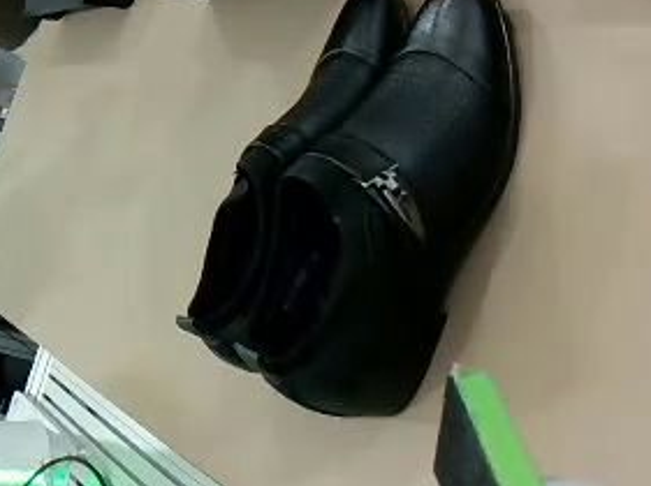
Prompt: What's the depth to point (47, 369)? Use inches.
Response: The camera is 45.9in from point (47, 369).

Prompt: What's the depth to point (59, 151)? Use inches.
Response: The camera is 38.1in from point (59, 151).

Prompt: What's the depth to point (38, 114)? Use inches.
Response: The camera is 41.6in from point (38, 114).

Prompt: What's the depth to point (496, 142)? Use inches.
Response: The camera is 18.3in from point (496, 142).

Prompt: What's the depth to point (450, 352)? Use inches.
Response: The camera is 18.6in from point (450, 352).

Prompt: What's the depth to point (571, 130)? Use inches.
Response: The camera is 17.7in from point (571, 130).

